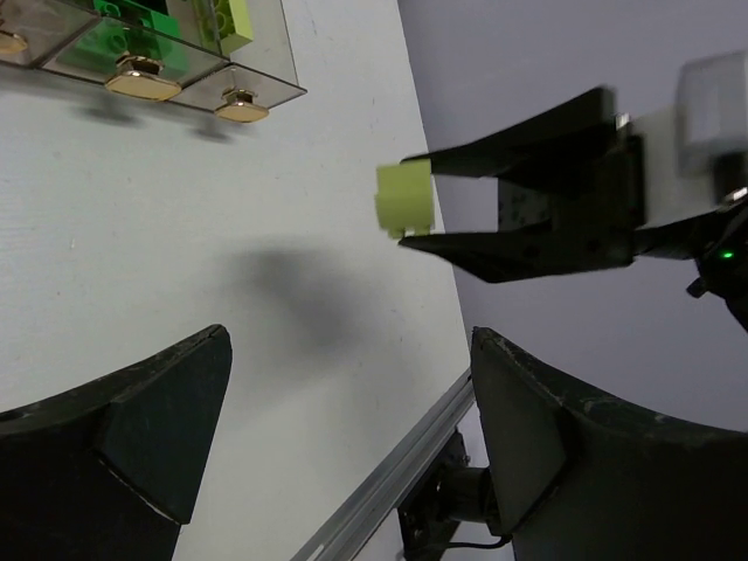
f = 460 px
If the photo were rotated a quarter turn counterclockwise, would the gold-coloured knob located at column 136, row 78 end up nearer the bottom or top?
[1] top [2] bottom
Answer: [2] bottom
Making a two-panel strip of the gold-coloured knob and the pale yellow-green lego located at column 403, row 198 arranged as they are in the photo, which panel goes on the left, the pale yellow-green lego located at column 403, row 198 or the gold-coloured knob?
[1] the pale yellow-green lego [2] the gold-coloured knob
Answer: [2] the gold-coloured knob
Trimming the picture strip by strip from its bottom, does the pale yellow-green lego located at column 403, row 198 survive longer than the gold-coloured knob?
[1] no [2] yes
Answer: [1] no
